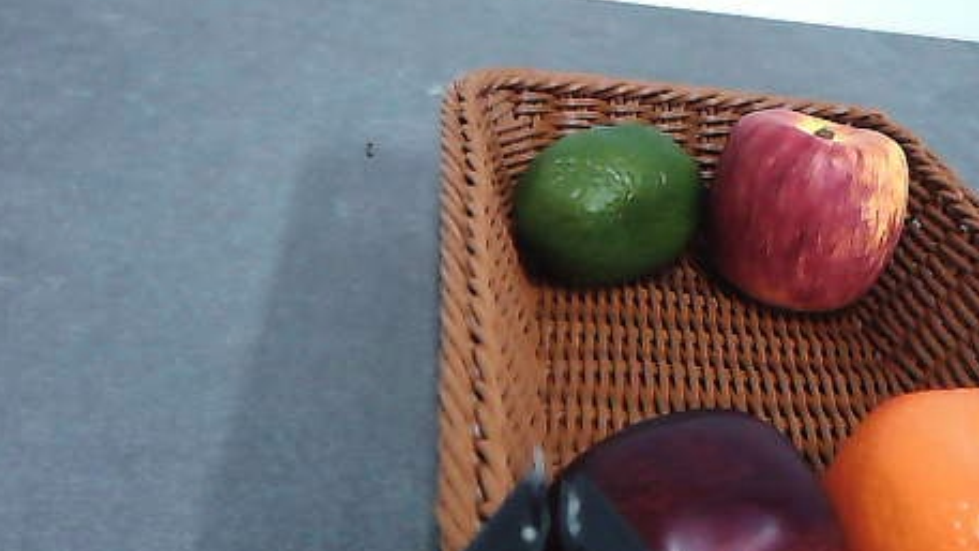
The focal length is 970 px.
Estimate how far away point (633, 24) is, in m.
0.68
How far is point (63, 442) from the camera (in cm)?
28.0
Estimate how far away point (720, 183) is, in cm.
35.8
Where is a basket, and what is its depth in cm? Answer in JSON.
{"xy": [551, 365], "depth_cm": 32.5}
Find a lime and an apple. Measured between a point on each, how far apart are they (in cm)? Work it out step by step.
Lime: pixel (609, 198), depth ~ 33.6 cm
Apple: pixel (808, 189), depth ~ 33.4 cm
Difference across the image ~ 6.8 cm
Depth difference = 33.6 - 33.4 = 0.2 cm
Total distance = sqrt(difference across the image**2 + depth difference**2) = sqrt(6.8**2 + 0.2**2) = 6.8 cm
